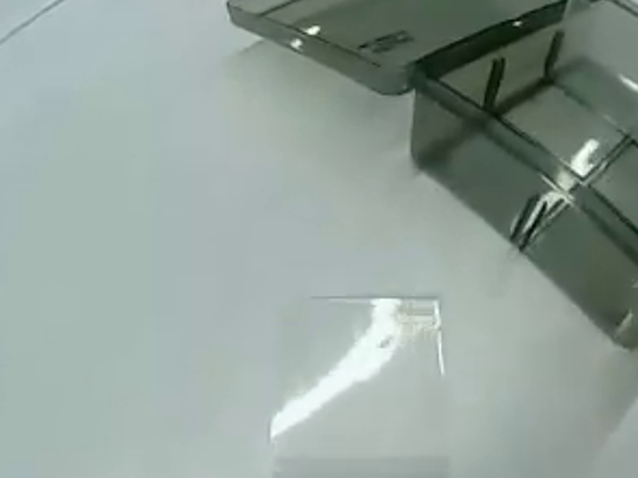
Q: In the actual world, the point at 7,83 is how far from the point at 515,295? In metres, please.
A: I'd say 0.346m.
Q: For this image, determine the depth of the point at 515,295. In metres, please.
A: About 0.142m.
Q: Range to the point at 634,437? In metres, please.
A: It's about 0.111m away.
